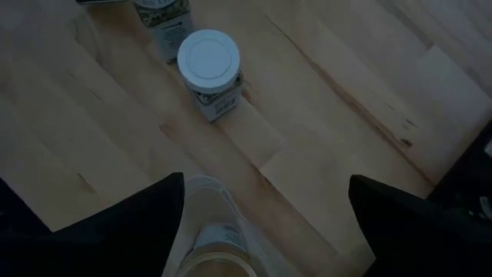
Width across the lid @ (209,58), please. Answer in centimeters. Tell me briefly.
Around 4.4cm, I'd say.
